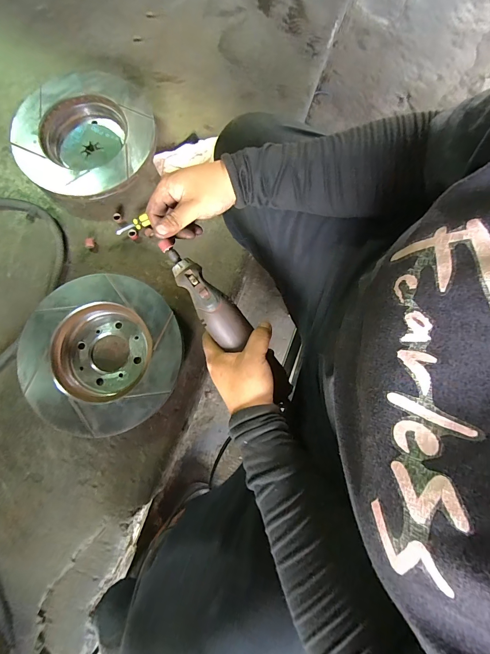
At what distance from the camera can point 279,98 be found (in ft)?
2.083

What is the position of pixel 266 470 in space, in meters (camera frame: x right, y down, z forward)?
(0.019, 0.129, 0.287)

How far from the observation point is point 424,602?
0.159 m

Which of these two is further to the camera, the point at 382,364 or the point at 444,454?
the point at 382,364

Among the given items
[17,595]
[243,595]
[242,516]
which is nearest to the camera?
[243,595]

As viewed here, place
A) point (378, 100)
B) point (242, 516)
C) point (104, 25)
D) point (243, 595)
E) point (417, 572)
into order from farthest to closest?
1. point (378, 100)
2. point (104, 25)
3. point (242, 516)
4. point (243, 595)
5. point (417, 572)

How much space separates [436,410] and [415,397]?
1.1cm

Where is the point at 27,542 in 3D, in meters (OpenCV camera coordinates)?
(-0.334, 0.329, 0.483)

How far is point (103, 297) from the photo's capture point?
0.505m

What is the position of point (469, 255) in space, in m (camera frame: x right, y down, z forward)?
(0.116, -0.038, 0.162)

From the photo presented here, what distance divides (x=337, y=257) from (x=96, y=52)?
720mm

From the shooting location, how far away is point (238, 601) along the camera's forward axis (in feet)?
0.932

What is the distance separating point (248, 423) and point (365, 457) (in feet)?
0.418

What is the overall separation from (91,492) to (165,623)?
11.67 inches

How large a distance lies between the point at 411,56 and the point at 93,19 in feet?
2.939

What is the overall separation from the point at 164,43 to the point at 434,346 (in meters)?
0.820

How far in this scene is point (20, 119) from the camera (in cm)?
54.5

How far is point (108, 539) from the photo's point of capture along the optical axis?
0.506 m

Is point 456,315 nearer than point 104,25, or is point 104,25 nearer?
point 456,315

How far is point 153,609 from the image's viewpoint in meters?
0.277

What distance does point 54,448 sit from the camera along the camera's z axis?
20.24 inches

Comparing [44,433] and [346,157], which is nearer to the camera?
[346,157]

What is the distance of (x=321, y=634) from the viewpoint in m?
0.233
